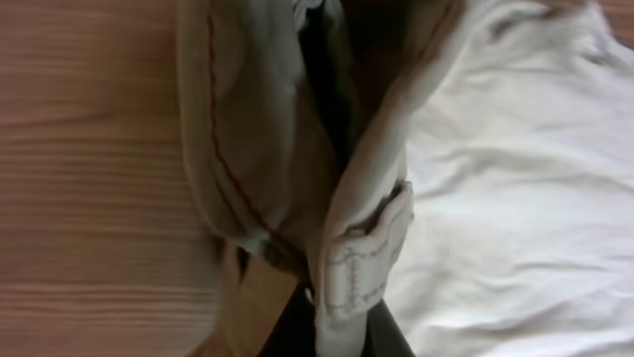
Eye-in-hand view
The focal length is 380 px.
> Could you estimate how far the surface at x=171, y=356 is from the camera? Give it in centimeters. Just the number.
29.8
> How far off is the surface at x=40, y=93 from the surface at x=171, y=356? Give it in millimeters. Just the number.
207
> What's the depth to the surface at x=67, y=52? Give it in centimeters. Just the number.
23.7
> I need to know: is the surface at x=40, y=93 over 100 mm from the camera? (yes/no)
Yes
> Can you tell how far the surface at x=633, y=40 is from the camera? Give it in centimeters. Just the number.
24.1
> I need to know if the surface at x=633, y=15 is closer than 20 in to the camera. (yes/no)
Yes
